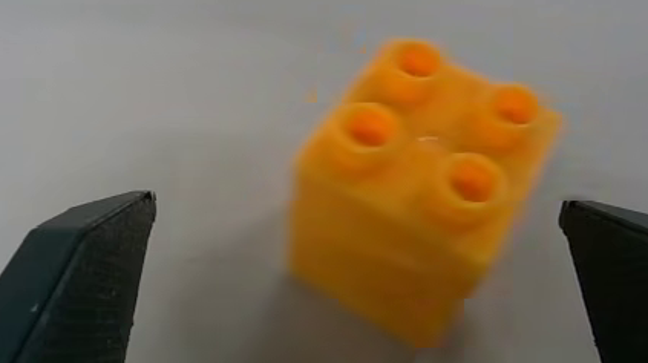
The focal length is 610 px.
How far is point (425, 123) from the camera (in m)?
0.100
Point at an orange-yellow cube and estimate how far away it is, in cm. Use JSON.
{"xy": [417, 175], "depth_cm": 9.3}
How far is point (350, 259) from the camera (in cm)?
10.3
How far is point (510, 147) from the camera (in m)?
0.096
